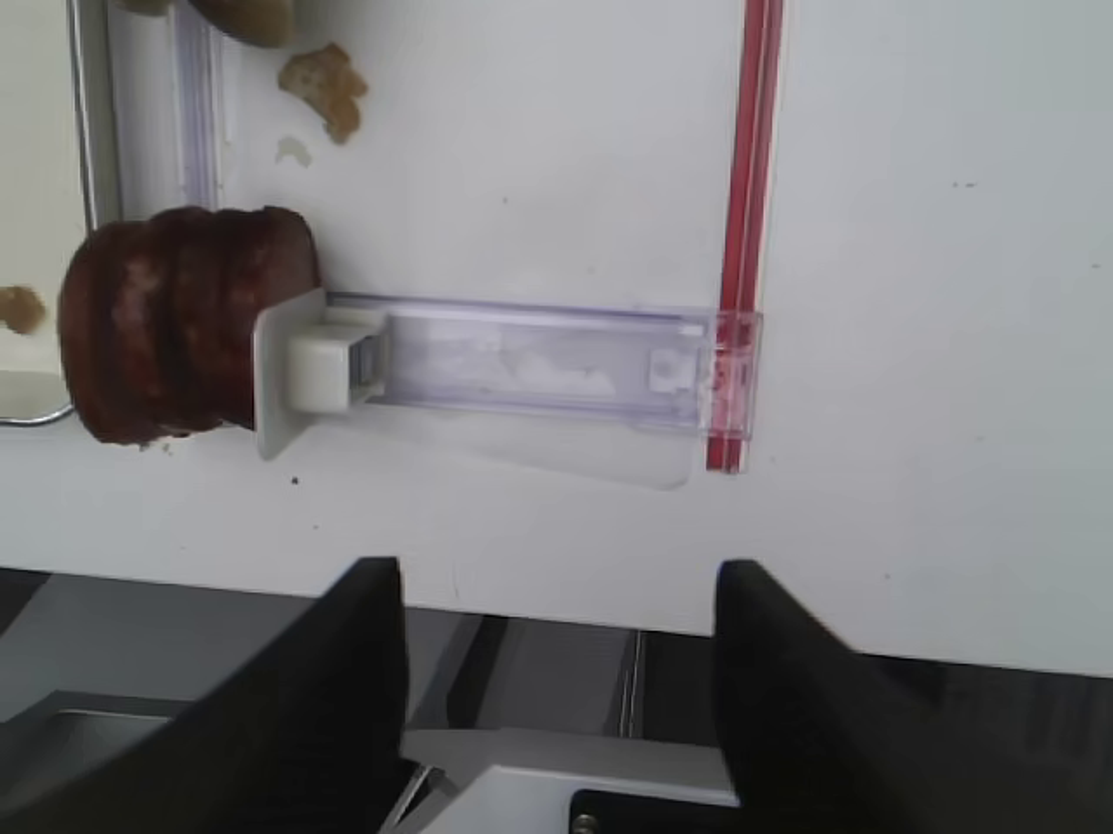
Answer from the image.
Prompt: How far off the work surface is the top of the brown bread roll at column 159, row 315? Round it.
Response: 6 cm

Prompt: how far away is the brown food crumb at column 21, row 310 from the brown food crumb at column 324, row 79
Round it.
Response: 12 cm

